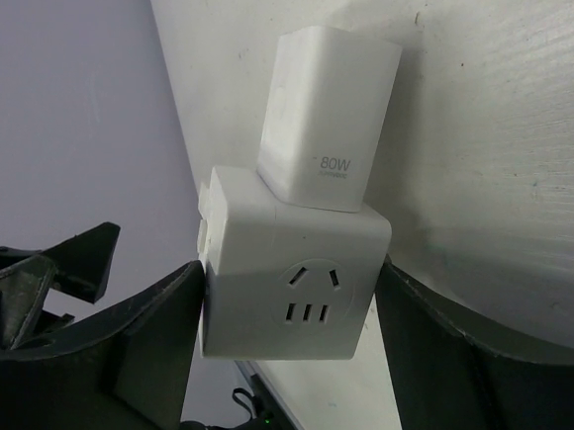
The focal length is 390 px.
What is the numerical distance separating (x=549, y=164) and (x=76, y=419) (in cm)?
11.6

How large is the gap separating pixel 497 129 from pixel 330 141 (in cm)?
4.7

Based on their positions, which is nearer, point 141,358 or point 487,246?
point 141,358

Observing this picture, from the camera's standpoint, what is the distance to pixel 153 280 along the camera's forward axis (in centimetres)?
65.8

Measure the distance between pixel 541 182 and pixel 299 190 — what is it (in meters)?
0.067

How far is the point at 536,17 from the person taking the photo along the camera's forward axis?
0.092 meters

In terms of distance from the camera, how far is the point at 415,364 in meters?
0.099

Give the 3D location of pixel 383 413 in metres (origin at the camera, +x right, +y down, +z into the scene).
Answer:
(0.054, 0.111, 0.213)

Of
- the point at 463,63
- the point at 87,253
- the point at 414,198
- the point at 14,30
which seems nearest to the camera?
the point at 463,63

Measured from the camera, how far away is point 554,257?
0.330ft

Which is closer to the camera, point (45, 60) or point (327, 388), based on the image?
point (327, 388)

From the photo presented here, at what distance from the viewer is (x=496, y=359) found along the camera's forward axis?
0.195 feet

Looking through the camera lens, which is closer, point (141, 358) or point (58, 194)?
point (141, 358)

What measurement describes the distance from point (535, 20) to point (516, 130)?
2.6cm

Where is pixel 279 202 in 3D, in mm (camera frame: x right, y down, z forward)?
(-2, -4, 124)

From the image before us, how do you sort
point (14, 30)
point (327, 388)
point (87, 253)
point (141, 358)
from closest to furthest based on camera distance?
point (141, 358)
point (327, 388)
point (87, 253)
point (14, 30)

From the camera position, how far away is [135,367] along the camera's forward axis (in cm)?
8.4

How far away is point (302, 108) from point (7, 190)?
61.6 centimetres

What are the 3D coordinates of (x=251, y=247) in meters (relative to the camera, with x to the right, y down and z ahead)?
(-0.011, 0.010, 0.118)

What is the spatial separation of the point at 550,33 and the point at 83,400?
12.3 cm

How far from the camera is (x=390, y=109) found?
148 millimetres

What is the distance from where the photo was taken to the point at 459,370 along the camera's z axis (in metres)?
0.072

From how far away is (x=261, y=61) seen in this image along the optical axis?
25.4 centimetres
